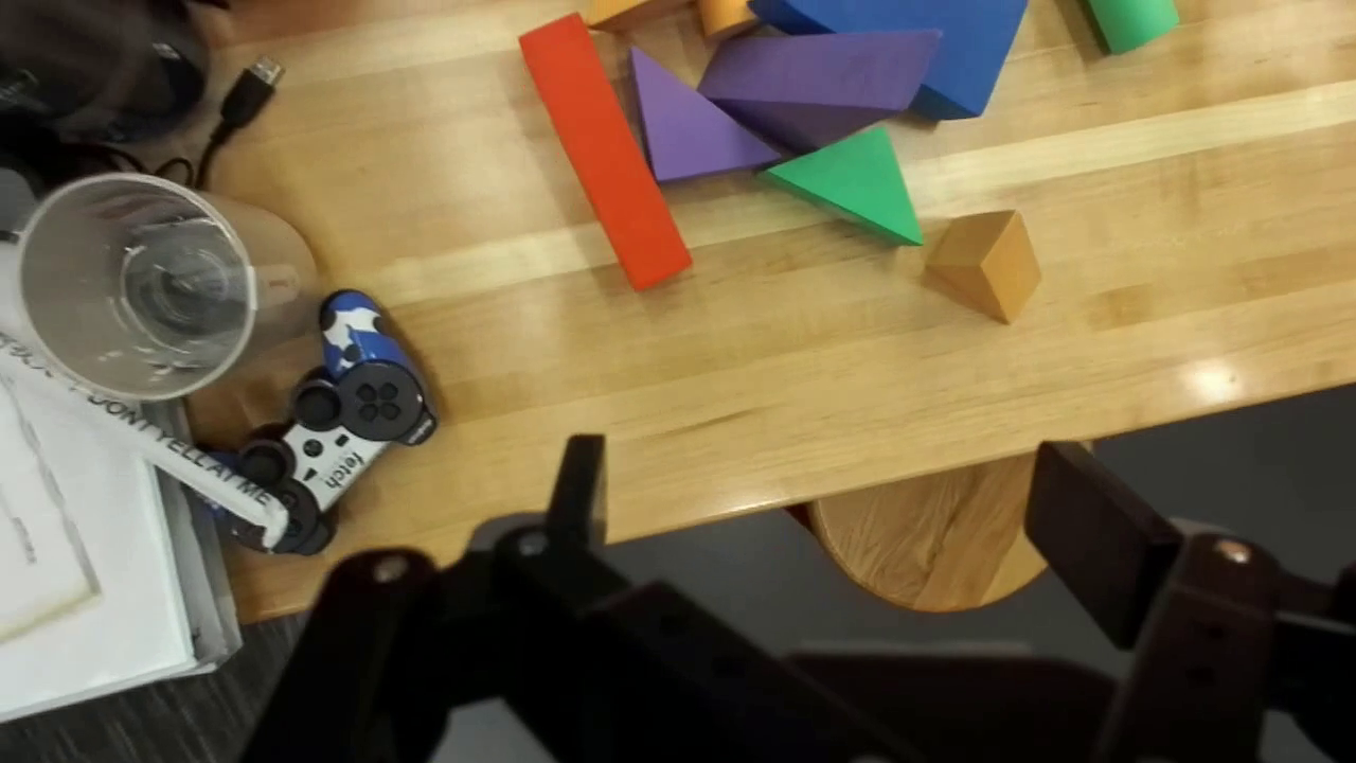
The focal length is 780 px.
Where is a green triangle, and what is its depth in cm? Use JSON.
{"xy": [861, 183], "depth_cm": 44.8}
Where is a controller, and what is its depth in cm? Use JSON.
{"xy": [329, 450], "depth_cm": 43.5}
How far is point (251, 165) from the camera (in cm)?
44.5
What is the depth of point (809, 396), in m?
0.507
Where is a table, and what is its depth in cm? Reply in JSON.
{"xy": [741, 370], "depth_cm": 49.7}
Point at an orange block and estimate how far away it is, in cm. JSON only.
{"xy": [989, 265], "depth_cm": 43.2}
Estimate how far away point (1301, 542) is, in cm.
174.6
